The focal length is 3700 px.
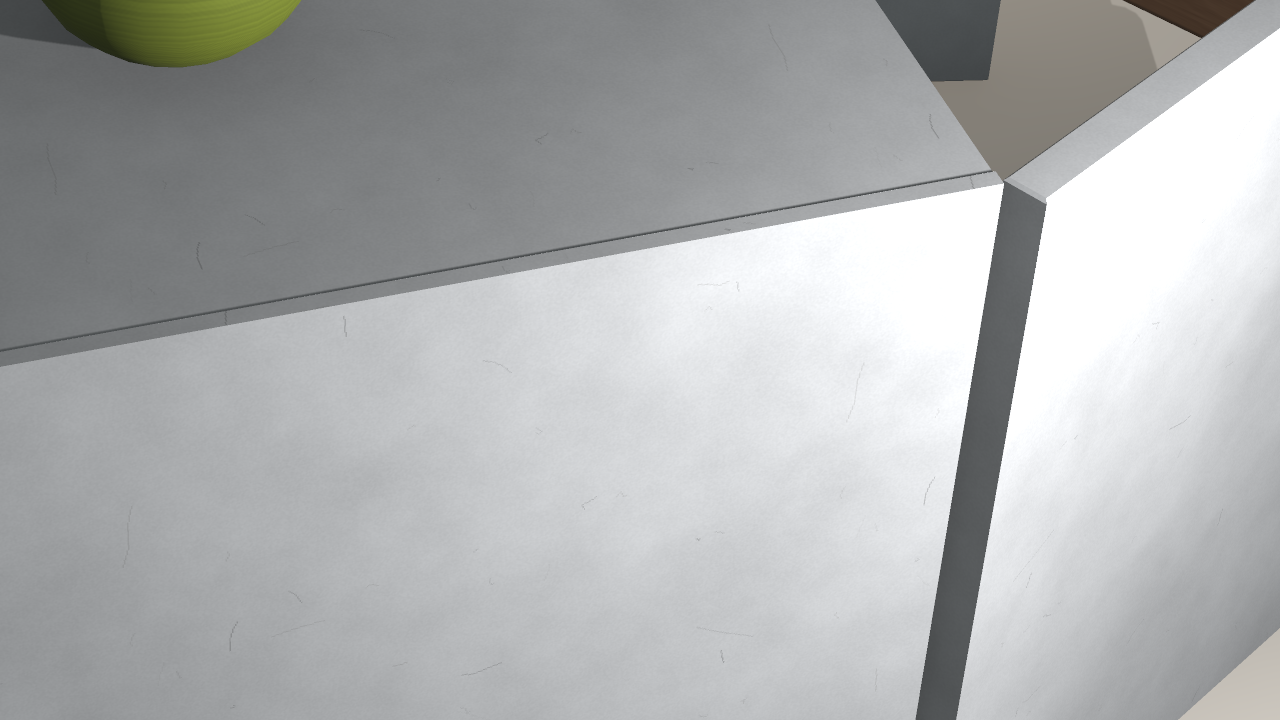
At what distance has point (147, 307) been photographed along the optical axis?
0.888m

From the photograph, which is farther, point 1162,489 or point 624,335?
point 1162,489

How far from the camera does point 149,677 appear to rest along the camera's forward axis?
953mm

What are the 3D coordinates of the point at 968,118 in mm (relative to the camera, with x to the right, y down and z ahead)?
(130, -96, 1467)

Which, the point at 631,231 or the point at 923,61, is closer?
the point at 631,231

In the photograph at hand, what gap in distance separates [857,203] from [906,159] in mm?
24

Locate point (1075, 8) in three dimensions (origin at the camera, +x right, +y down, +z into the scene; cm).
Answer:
(18.0, -14.5, 152.9)

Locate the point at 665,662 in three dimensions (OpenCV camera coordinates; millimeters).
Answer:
(7, 83, 1021)

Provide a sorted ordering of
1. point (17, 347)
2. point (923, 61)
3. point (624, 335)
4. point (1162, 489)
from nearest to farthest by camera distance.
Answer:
point (17, 347) → point (624, 335) → point (1162, 489) → point (923, 61)

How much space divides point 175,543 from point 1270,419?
385 mm

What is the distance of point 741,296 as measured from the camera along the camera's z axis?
0.939 meters

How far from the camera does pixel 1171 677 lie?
3.921 ft

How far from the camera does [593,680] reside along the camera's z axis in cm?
101.5

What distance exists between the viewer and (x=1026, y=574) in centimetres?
105.5

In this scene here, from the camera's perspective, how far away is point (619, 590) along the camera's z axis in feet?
3.263

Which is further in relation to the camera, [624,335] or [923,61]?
[923,61]

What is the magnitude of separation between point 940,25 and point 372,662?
1.837ft

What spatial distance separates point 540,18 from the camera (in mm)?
987

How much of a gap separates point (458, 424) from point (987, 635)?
7.84 inches

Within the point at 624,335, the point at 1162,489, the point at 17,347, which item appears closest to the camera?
the point at 17,347

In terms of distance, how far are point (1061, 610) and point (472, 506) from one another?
0.219 metres

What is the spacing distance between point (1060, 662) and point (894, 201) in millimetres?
226

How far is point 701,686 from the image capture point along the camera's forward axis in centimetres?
103.3
